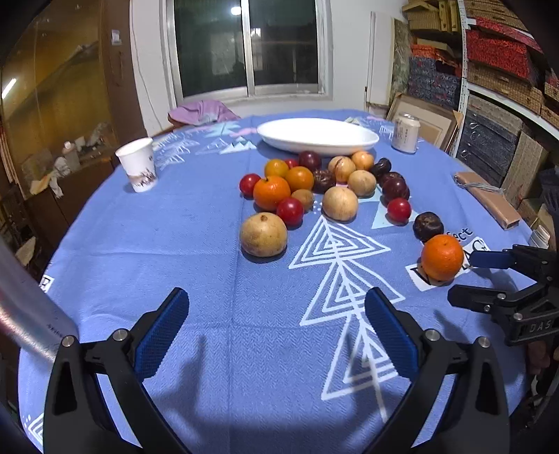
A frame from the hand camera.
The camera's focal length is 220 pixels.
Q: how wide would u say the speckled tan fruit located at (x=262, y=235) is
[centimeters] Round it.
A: 4 centimetres
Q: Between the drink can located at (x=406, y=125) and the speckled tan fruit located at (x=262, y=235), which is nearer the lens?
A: The speckled tan fruit
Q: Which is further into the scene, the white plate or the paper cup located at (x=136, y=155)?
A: The white plate
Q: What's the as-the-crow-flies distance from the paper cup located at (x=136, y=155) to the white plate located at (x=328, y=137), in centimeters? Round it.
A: 41 centimetres
